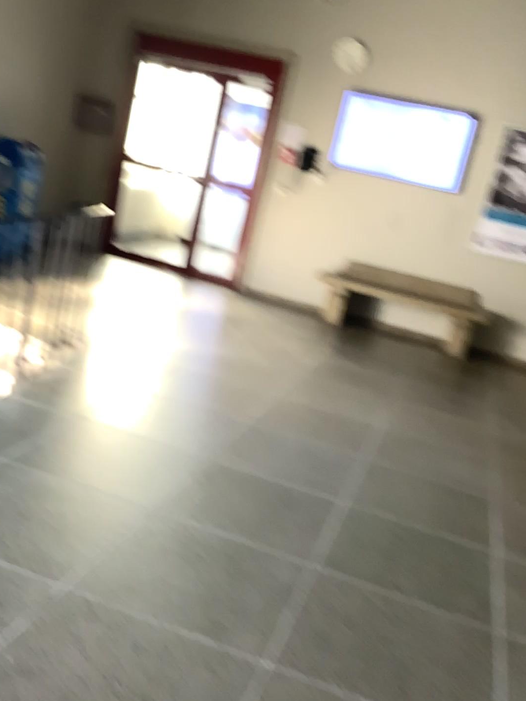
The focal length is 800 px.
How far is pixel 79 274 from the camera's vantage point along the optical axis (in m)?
4.69

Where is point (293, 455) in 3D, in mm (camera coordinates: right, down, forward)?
(157, 544, 4137)

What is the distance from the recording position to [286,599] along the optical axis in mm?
2743

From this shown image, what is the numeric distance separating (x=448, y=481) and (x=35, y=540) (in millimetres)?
2363

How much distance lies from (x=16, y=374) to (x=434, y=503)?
7.54 ft

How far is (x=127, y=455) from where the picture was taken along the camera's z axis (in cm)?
365

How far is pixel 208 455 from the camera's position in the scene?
12.7 ft

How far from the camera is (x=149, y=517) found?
3098 mm

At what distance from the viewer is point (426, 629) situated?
9.09 feet

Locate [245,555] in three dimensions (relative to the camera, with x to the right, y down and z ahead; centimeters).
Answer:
(-7, 76, 298)

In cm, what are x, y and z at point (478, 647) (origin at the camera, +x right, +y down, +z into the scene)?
(73, 101, 273)

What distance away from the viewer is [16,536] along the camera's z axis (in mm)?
2739

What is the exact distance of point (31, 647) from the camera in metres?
2.21

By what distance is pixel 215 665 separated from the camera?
231cm
